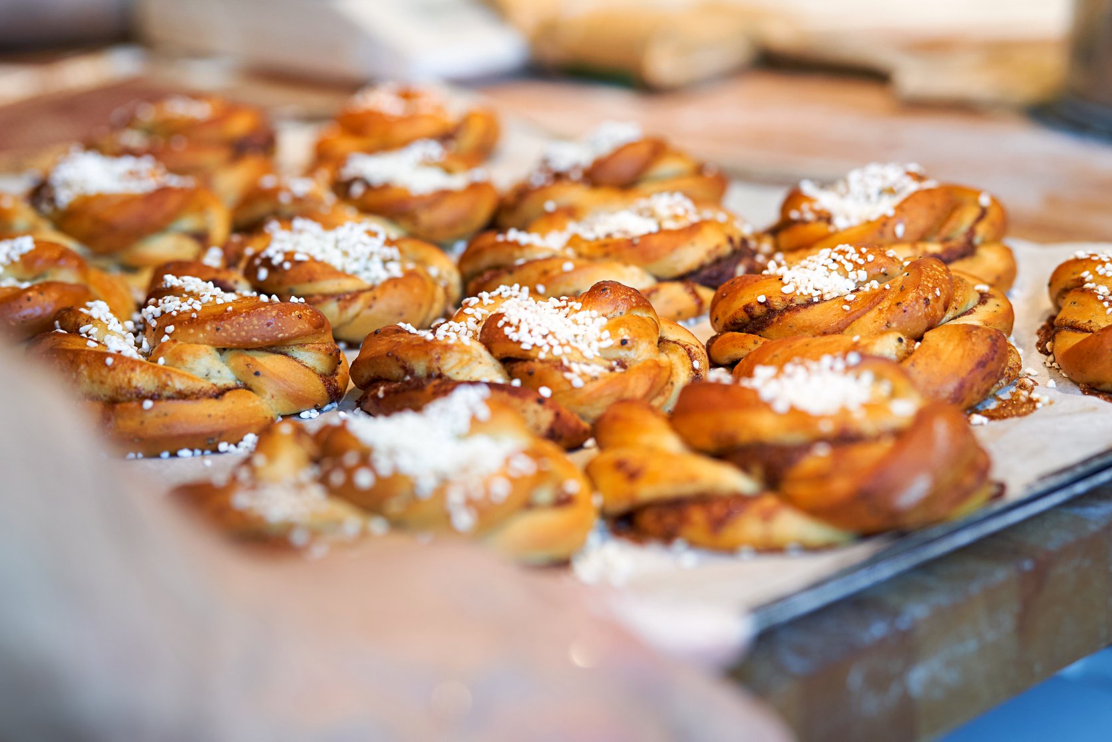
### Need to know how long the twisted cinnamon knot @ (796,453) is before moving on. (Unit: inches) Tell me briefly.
That's around 3.9 in.

